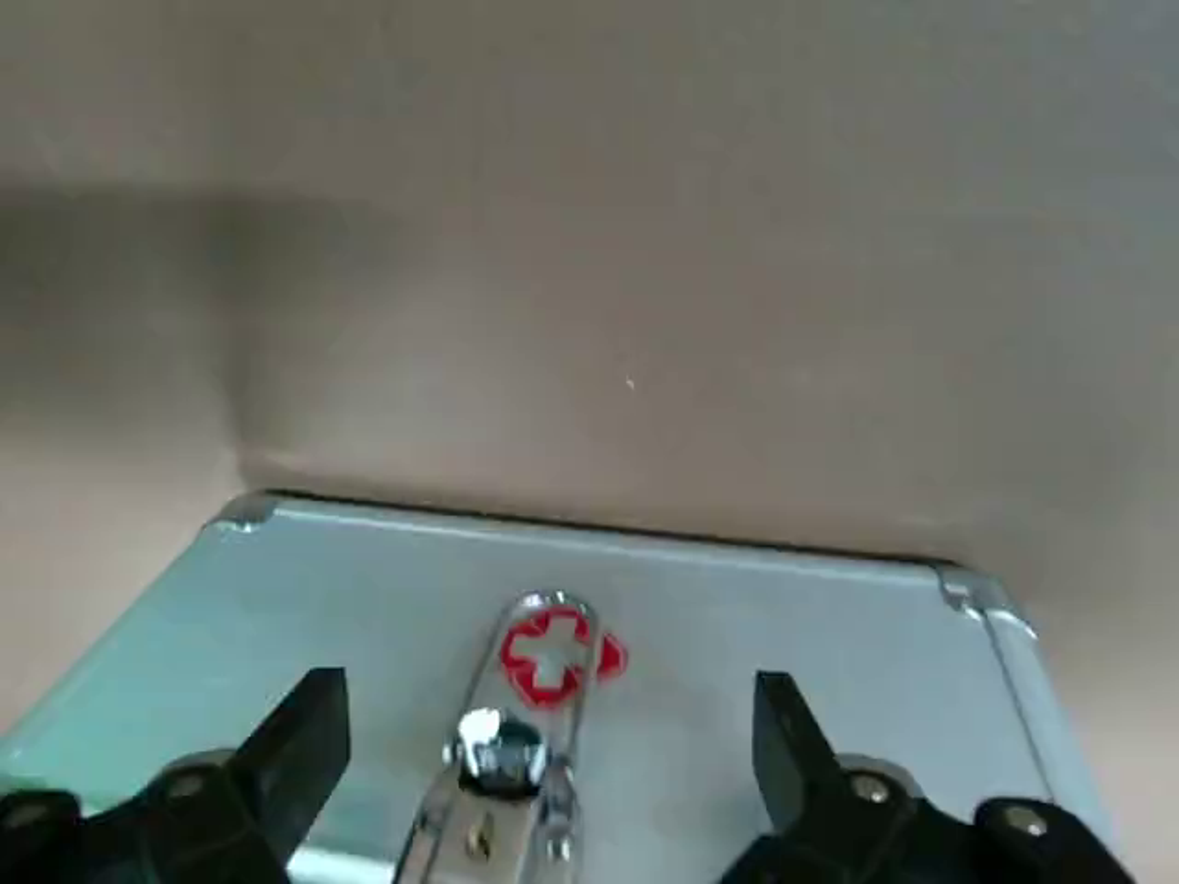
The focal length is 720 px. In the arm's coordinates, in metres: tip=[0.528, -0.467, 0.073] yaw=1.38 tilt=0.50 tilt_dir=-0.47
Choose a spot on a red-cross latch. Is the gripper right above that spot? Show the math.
Red-cross latch: pixel (560, 656)
Spot straight below the gripper: (554, 683)
Error right in the picture ≈ -0.003 m
Error up in the picture ≈ -0.011 m (measured in the arm's xy plane; from this camera angle, the point appears above the landing spot)
Picture right, in the arm's axes = (cos(yaw), sin(yaw)) = (cos(1.38), sin(1.38)) = (0.190, 0.982)
Picture up, in the arm's axes = (-sin(yaw), cos(yaw)) = (-0.982, 0.190)
Move = error right * picture right + error up * picture up = -0.003 * (0.190, 0.982) + (-0.011) * (-0.982, 0.190) = (0.010, -0.005) m
Target = tip + move = (0.528, -0.467) + (0.010, -0.005) = (0.538, -0.472) m
Length of the move = sqrt(0.010^2 + (-0.005)^2) = 0.011 m
Lined up (within 0.02 m)? 0.011 < 0.02, so yes
